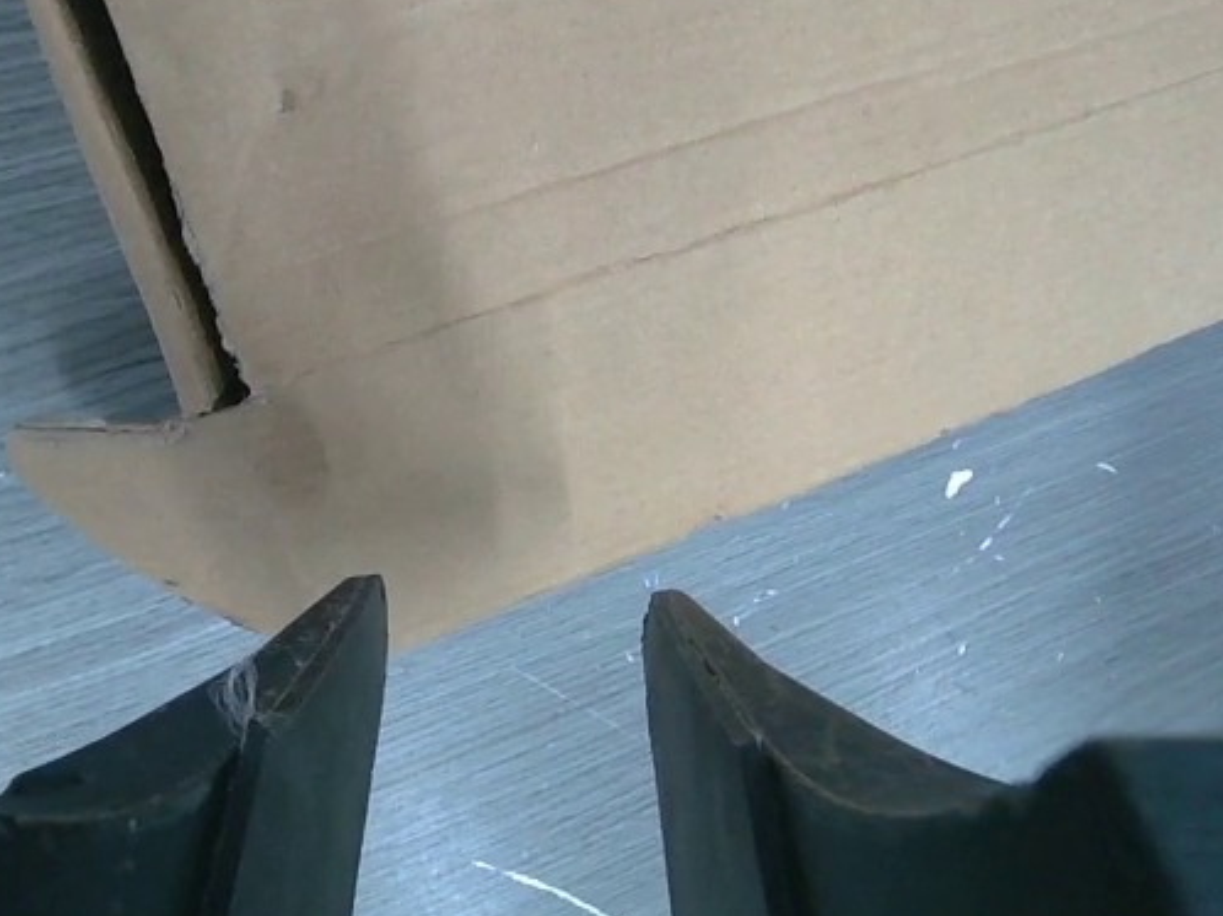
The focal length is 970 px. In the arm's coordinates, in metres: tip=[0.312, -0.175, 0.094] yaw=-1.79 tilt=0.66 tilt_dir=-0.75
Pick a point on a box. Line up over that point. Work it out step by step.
Box: at (563, 224)
Where the gripper would land: (462, 542)
Error right in the image ≈ 0.016 m
Error up in the image ≈ 0.054 m
Image right, in the arm's axes = (cos(yaw), sin(yaw)) = (cos(-1.79), sin(-1.79)) = (-0.217, -0.976)
Image up, in the arm's axes = (-sin(yaw), cos(yaw)) = (0.976, -0.217)
Move = error right * image right + error up * image up = 0.016 * (-0.217, -0.976) + 0.054 * (0.976, -0.217) = (0.049, -0.027) m
Goal = tip + move = (0.312, -0.175) + (0.049, -0.027) = (0.361, -0.202) m
Length of the move = sqrt(0.049^2 + (-0.027)^2) = 0.056 m
Lined up already (within 0.02 m)? 0.056 >= 0.02, so no
